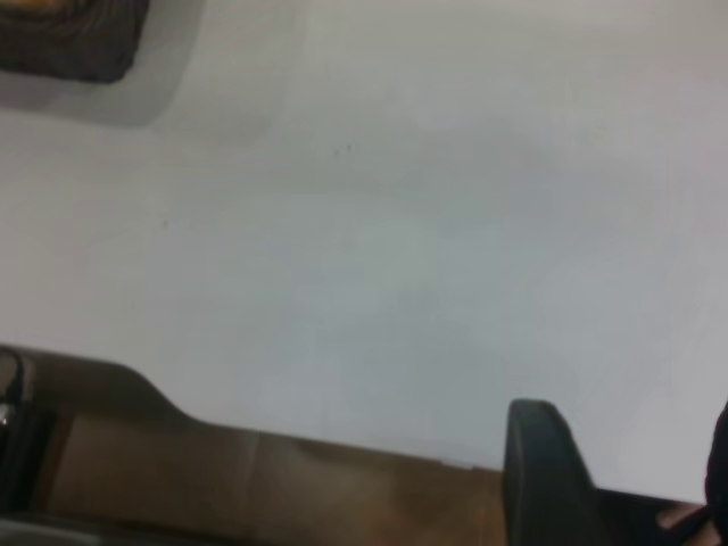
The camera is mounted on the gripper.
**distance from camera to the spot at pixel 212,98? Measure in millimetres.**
440 mm

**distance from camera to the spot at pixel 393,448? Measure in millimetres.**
391 mm

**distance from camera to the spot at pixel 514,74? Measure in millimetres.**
448 mm

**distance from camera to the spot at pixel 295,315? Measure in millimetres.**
408 mm

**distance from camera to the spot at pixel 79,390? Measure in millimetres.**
1283 mm

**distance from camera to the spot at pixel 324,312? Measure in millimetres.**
409 mm

